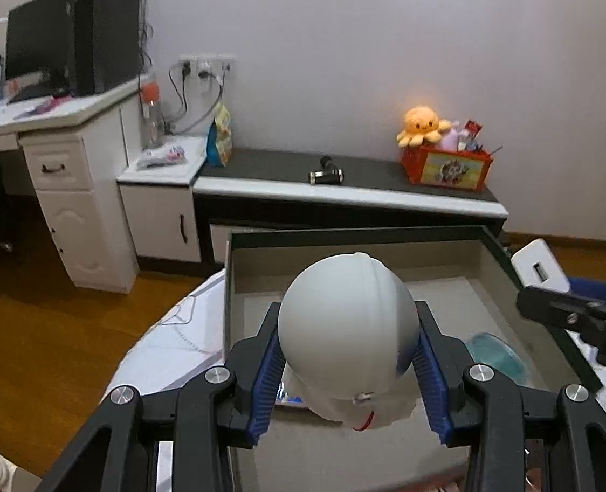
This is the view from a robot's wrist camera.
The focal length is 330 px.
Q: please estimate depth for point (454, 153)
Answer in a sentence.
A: I'd say 1.128 metres.
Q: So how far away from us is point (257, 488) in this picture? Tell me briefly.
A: Somewhere near 0.176 metres.
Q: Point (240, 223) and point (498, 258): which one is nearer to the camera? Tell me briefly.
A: Point (498, 258), by the look of it.
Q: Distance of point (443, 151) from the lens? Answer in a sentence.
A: It's roughly 1.124 metres from the lens.
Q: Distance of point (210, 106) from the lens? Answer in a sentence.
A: That's 1.242 metres.
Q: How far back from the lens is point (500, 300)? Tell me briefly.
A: Close to 0.309 metres.
